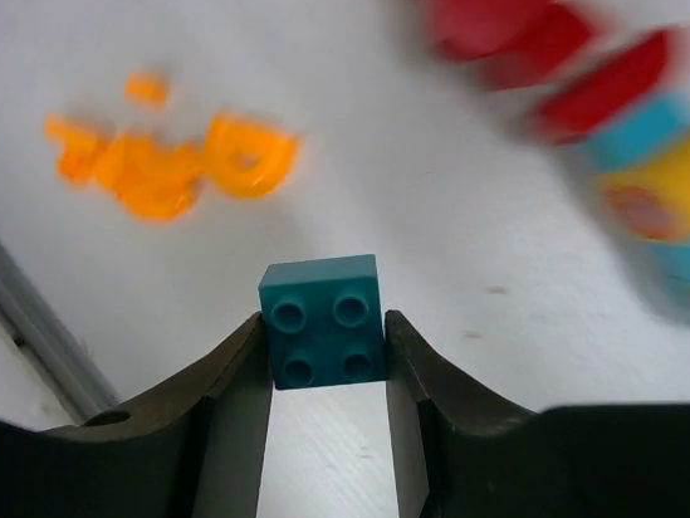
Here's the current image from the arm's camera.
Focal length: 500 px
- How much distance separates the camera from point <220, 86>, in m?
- roughly 0.276 metres
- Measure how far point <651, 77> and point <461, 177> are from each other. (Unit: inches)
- roughly 3.7 inches
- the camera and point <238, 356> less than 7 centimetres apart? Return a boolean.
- false
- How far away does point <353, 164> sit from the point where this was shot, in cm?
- roughly 26.9 centimetres
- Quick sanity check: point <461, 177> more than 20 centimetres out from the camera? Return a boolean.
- true
